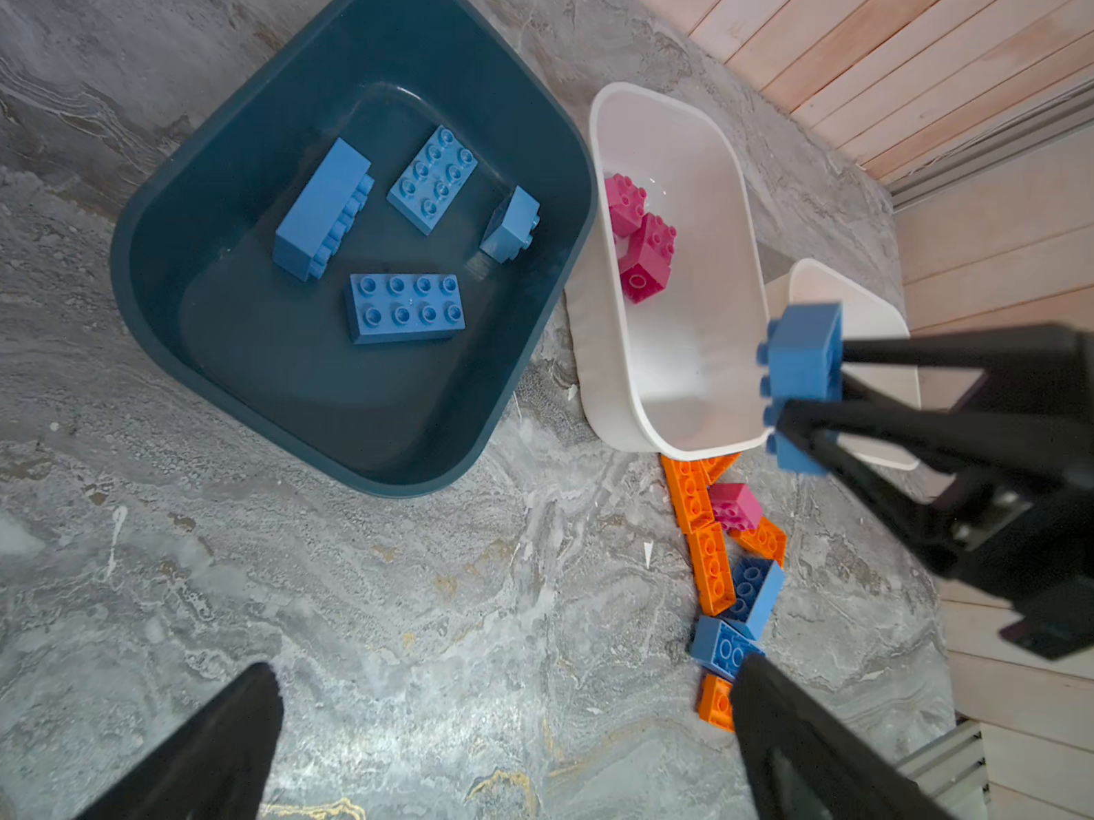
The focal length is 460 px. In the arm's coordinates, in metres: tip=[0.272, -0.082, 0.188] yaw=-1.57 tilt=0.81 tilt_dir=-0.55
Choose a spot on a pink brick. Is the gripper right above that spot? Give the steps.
Pink brick: at (625, 195)
Spot straight below the gripper: (335, 586)
Offset right in the image ≈ 0.191 m
Offset up in the image ≈ 0.262 m
Image right, in the arm's axes = (cos(yaw), sin(yaw)) = (cos(-1.57), sin(-1.57)) = (0.001, -1.000)
Image up, in the arm's axes = (-sin(yaw), cos(yaw)) = (1.000, 0.001)
Move = offset right × image right + offset up × image up = 0.191 × (0.001, -1.000) + 0.262 × (1.000, 0.001) = (0.262, -0.191) m
New position = tip + move = (0.272, -0.082) + (0.262, -0.191) = (0.534, -0.273) m
Length of the move = √(0.262² + (-0.191)²) = 0.324 m
Lined up (within 0.02 m)? 0.324 ≥ 0.02, so no
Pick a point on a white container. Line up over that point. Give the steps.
White container: at (671, 374)
Spot straight below the gripper: (335, 586)
Offset right in the image ≈ 0.265 m
Offset up in the image ≈ 0.146 m
Image right, in the arm's axes = (cos(yaw), sin(yaw)) = (cos(-1.57), sin(-1.57)) = (0.001, -1.000)
Image up, in the arm's axes = (-sin(yaw), cos(yaw)) = (1.000, 0.001)
Move = offset right × image right + offset up × image up = 0.265 × (0.001, -1.000) + 0.146 × (1.000, 0.001) = (0.146, -0.265) m
New position = tip + move = (0.272, -0.082) + (0.146, -0.265) = (0.418, -0.347) m
Length of the move = √(0.146² + (-0.265)²) = 0.303 m
Already lined up (within 0.02 m)? 0.303 ≥ 0.02, so no
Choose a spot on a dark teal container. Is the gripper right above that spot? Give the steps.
Dark teal container: at (401, 64)
Spot straight below the gripper: (335, 586)
Offset right in the image ≈ 0.013 m
Offset up in the image ≈ 0.284 m
Image right, in the arm's axes = (cos(yaw), sin(yaw)) = (cos(-1.57), sin(-1.57)) = (0.001, -1.000)
Image up, in the arm's axes = (-sin(yaw), cos(yaw)) = (1.000, 0.001)
Move = offset right × image right + offset up × image up = 0.013 × (0.001, -1.000) + 0.284 × (1.000, 0.001) = (0.284, -0.013) m
New position = tip + move = (0.272, -0.082) + (0.284, -0.013) = (0.556, -0.095) m
Length of the move = √(0.284² + (-0.013)²) = 0.284 m
Lined up (within 0.02 m)? 0.284 ≥ 0.02, so no
